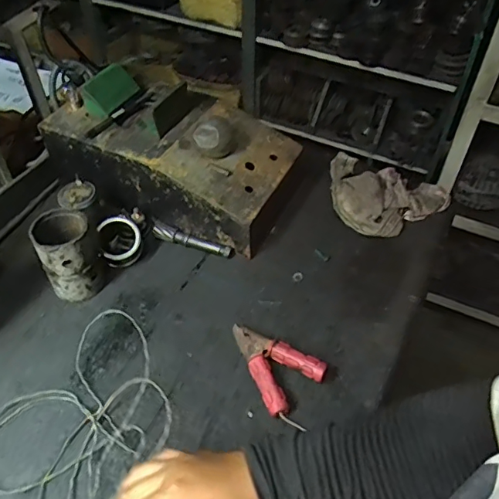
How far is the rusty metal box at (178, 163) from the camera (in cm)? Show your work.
Endpoints: (60, 107), (286, 200)
Physical span: about 36.5 cm
Apparent span = sqrt((286 - 60)^2 + (200 - 107)^2) = 244 px
Focal length: about 490 px
Depth = focal length * physical span / apparent span = 490 * 36.5 / 244 = 73.3 cm
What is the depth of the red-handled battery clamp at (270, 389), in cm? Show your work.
Endpoints: (232, 329), (325, 374)
Physical span: about 12.0 cm
Apparent span = sqrt((325 - 232)^2 + (374 - 329)^2) = 103 px
Depth = focal length * physical span / apparent span = 490 * 12.0 / 103 = 57.1 cm
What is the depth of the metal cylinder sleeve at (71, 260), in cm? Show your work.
Endpoints: (51, 209), (89, 299)
Physical span: about 12.5 cm
Apparent span = sqrt((89 - 51)^2 + (299 - 209)^2) = 98 px
Depth = focal length * physical span / apparent span = 490 * 12.5 / 98 = 62.5 cm
